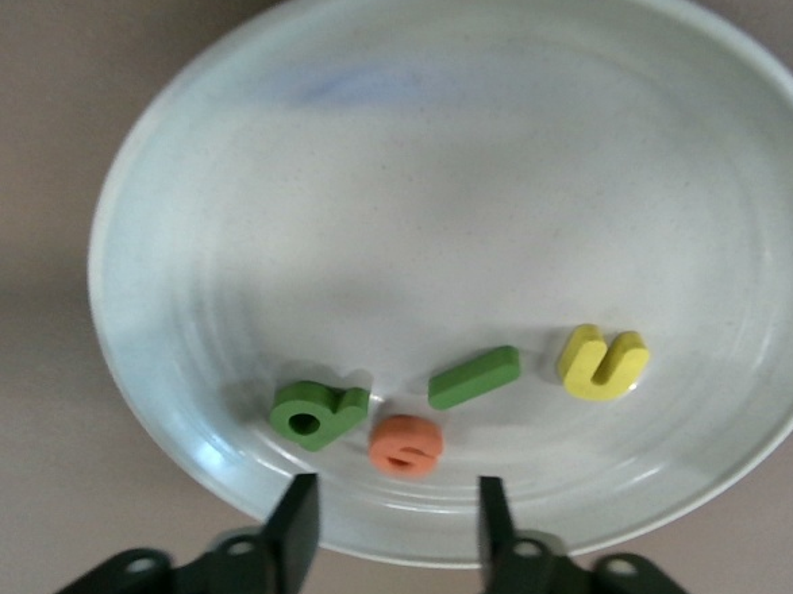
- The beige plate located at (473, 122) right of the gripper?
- Yes
